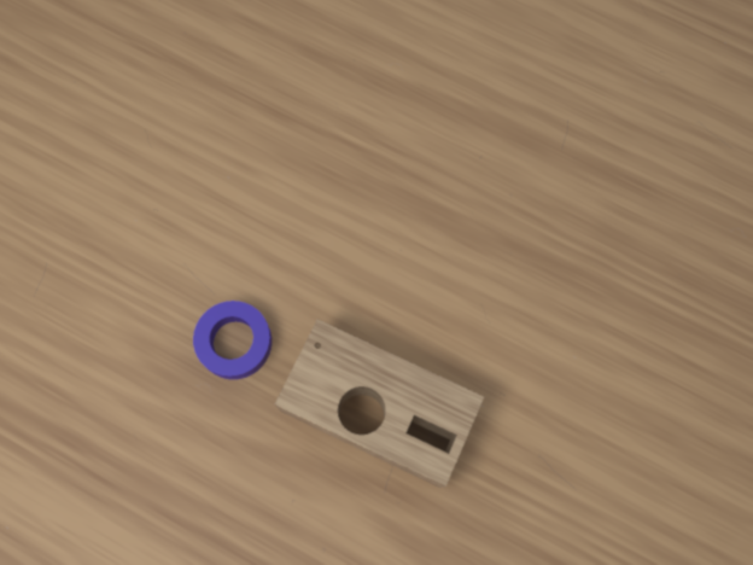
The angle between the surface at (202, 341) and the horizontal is 0°.
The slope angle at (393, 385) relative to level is 0°.
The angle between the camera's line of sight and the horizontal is 75°.
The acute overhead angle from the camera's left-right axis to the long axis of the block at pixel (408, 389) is 25°.
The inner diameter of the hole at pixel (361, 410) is 1.3 inches.
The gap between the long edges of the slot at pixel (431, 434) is 0.6 inches.
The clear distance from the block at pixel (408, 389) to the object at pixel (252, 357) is 1.0 inches.
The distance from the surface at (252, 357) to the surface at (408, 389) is 4.6 inches.
